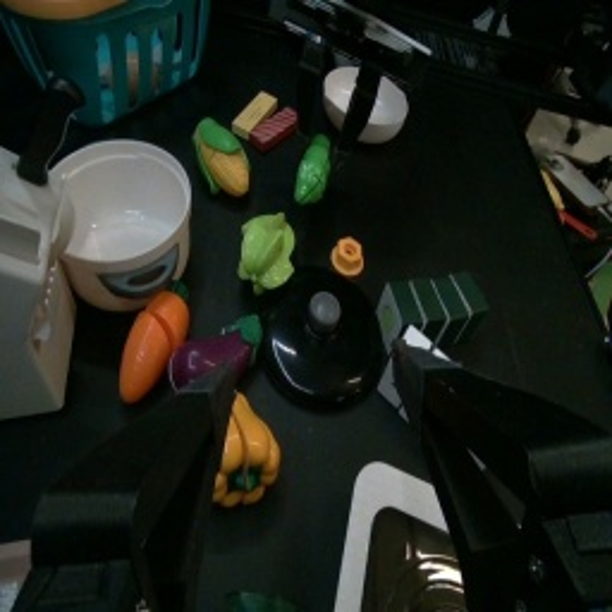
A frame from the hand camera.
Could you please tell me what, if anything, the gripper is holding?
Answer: Nothing appears to be held.
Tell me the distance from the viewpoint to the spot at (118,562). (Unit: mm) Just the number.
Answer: 69
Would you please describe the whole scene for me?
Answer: A dark tabletop is scattered with toy food, including a carrot, an eggplant, a corn cob and a yellow-orange pepper. Among them are a white pot, a round black lid with a grey knob, a white bowl and a teal basket. Two dark gripper fingers reach in from the bottom of the view.
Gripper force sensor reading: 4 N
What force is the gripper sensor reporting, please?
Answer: 4 N
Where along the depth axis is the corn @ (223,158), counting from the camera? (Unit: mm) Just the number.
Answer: 396
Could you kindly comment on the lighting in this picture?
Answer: The lighting is quite dim, with dark areas around the edges and a few reflections on shiny surfaces.
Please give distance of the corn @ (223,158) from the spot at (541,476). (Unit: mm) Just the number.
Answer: 379
